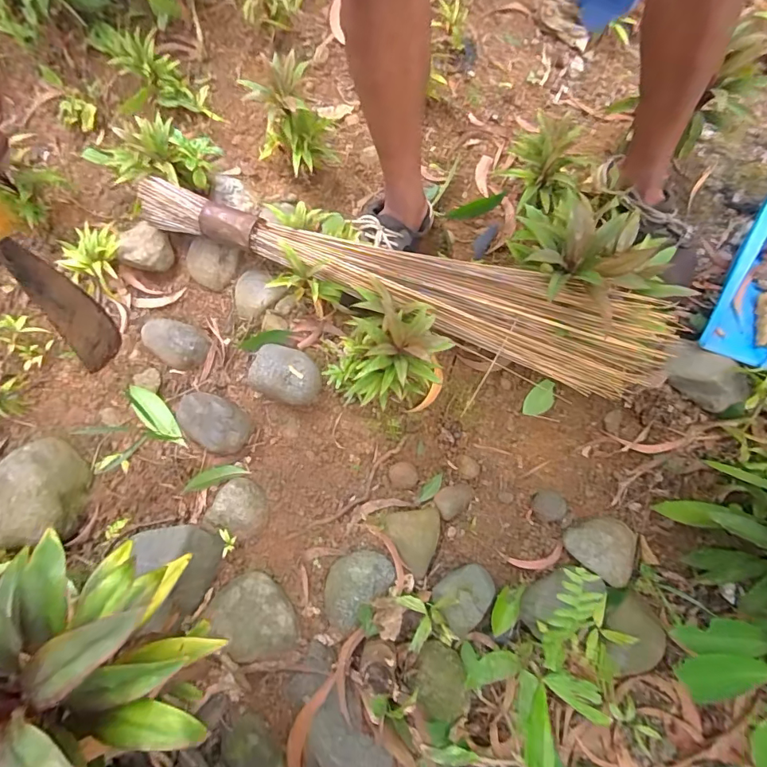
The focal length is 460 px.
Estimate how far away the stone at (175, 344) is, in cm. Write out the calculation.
Endpoints: (140, 331), (207, 354)
Real span ≈ 10.8 cm
Span in the image = √((207 - 140)² + (354 - 331)²) = 71 px
Distance from the camera = focal length × real span / span in the image = 460 × 10.8 / 71 = 70.0 cm
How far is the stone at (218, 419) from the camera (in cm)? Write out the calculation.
Endpoints: (179, 401), (246, 444)
Real span ≈ 11.6 cm
Span in the image = √((246 - 179)² + (444 - 401)²) = 80 px
Distance from the camera = focal length × real span / span in the image = 460 × 11.6 / 80 = 66.7 cm
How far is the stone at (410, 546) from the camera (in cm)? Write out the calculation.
Endpoints: (417, 509), (417, 580)
Real span ≈ 9.8 cm
Span in the image = 580 - 509 = 71 px
Distance from the camera = focal length × real span / span in the image = 460 × 9.8 / 71 = 63.5 cm
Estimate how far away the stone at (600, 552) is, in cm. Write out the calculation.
Endpoints: (566, 529), (631, 576)
Real span ≈ 11.1 cm
Span in the image = √((631 - 566)² + (576 - 529)²) = 80 px
Distance from the camera = focal length × real span / span in the image = 460 × 11.1 / 80 = 63.8 cm
